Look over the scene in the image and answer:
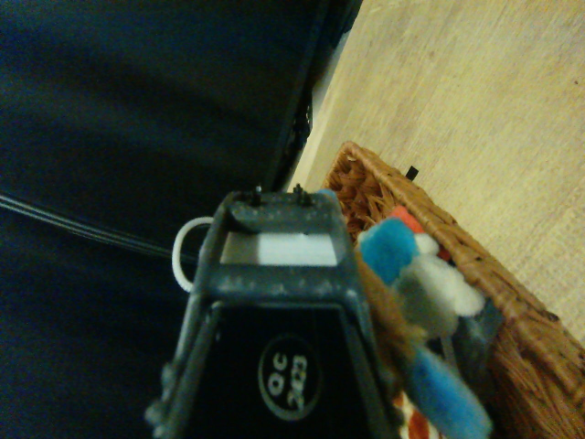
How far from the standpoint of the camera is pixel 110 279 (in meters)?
0.562

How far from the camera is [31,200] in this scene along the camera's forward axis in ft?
1.553

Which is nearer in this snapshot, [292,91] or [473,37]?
[473,37]

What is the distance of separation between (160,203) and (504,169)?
52.3 cm

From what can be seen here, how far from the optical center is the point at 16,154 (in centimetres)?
44.3

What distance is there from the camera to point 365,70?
376 millimetres

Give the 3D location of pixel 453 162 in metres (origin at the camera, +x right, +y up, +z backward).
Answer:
(0.150, 0.030, -0.202)

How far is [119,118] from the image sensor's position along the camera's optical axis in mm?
456

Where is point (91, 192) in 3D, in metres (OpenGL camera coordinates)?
(-0.346, 0.013, -0.488)

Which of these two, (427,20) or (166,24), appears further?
(166,24)

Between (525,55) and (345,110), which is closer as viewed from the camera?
(525,55)

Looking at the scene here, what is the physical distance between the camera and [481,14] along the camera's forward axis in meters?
0.206

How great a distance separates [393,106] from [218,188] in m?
0.362

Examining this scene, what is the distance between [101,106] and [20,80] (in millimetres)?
129

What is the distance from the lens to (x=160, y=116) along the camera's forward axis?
0.468m

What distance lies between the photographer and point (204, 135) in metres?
0.493

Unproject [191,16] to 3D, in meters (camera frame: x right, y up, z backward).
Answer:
(-0.135, 0.311, -0.424)

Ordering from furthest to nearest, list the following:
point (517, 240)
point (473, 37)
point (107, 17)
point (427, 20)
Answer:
point (107, 17) → point (427, 20) → point (473, 37) → point (517, 240)

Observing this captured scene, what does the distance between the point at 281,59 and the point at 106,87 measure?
0.314 m

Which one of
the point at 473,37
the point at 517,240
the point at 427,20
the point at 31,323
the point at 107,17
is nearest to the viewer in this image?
the point at 517,240

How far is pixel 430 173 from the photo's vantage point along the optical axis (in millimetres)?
222

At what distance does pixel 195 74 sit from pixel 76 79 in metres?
0.197

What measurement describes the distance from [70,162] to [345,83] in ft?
1.692
